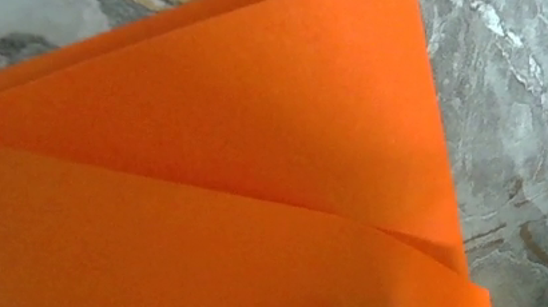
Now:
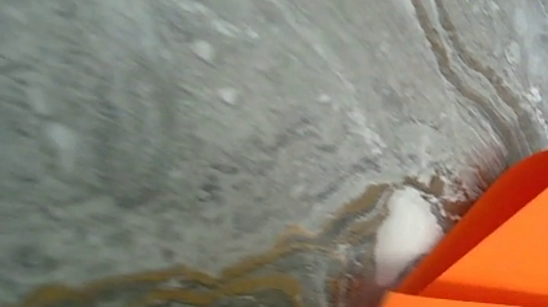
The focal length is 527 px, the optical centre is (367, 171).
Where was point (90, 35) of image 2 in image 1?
out of view
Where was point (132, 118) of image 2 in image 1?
out of view
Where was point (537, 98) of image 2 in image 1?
out of view
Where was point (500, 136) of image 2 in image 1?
out of view
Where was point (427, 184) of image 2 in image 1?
out of view
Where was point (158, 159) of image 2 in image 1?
out of view
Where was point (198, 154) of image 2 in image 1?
out of view
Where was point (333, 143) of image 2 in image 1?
out of view
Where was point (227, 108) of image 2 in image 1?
out of view
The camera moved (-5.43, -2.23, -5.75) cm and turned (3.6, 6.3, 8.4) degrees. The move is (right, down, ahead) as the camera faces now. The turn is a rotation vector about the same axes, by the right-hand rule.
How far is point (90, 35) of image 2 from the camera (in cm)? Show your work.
Same point in image 1: out of view, so can't triangulate
Estimated depth ~ 6.0 cm
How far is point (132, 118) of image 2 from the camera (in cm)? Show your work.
Same point in image 1: out of view, so can't triangulate
Estimated depth ~ 6.5 cm
